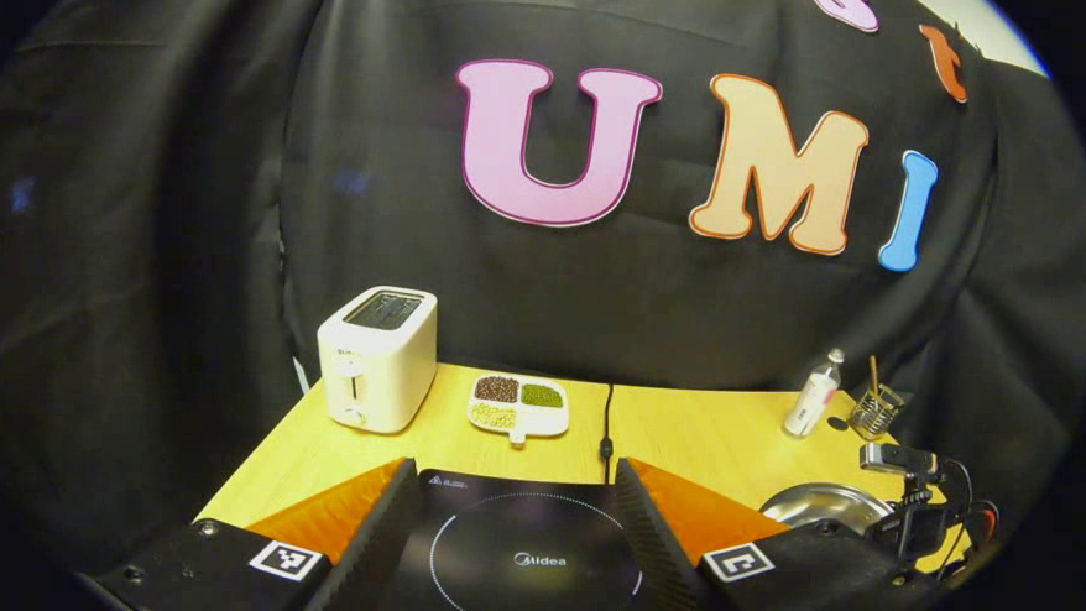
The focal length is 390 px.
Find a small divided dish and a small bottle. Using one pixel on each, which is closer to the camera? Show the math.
Small divided dish: at (515, 403), depth ≈ 60.2 cm
Small bottle: at (823, 381), depth ≈ 50.2 cm
Compare the depths: 50.2 < 60.2
Closer: small bottle
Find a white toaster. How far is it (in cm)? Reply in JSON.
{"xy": [377, 332], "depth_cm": 49.4}
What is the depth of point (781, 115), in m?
0.473
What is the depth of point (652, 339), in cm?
67.5
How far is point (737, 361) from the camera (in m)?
0.677
